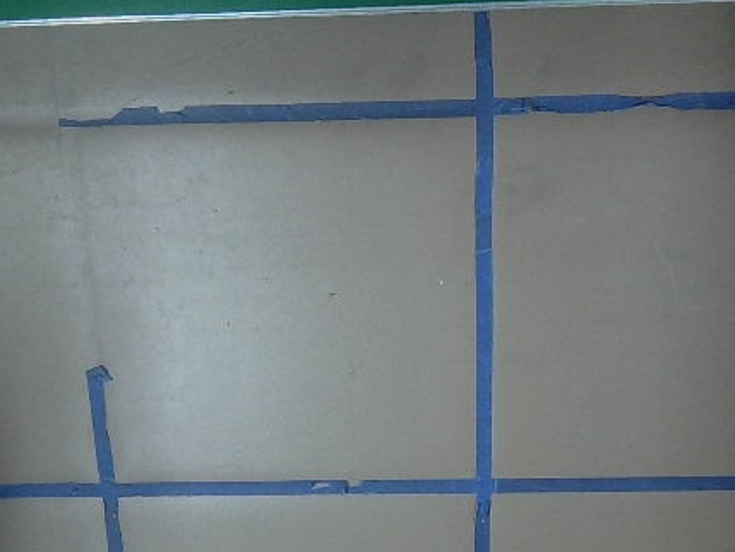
What depth would a depth sensor at the camera report for the point at (249, 309)? (Unit: inches) Roughly is fine.
Answer:
~20 inches
camera to the point at (607, 391) distance pls
(Unit: inches) Roughly is fine.
Answer:
~19 inches
So how far away from us is the point at (167, 102) in this picture? (Unit: inches) Roughly is fine.
Answer:
~19 inches
How far off is the point at (167, 102) from the point at (530, 463)? (Unit: inches) Roughly is fine.
Answer:
~12 inches
The point at (26, 393) is how far from the point at (249, 309)? (Unit: inches) Roughly is fine.
Answer:
~6 inches
If you measured straight from the point at (84, 31) to the point at (607, 391) with a ruler, what would you get? (Unit: inches) Roughly is fine.
Answer:
~15 inches
